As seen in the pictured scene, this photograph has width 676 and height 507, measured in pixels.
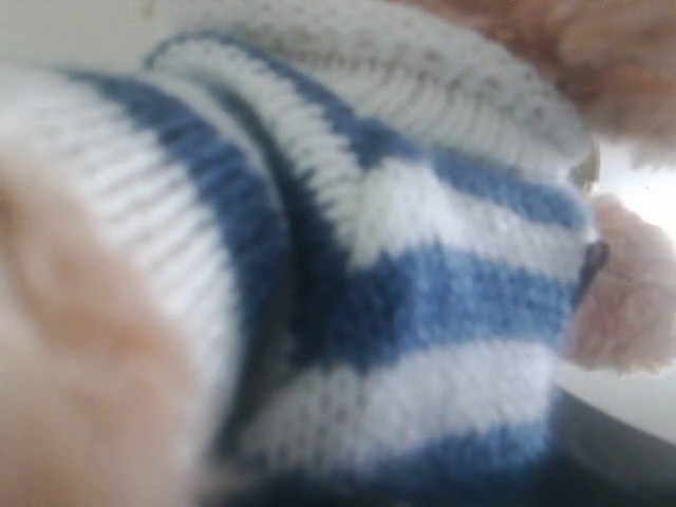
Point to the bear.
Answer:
[423,263]

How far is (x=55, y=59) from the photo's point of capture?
22.9 centimetres

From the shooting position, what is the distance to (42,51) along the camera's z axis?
226 mm

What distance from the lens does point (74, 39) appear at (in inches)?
9.21
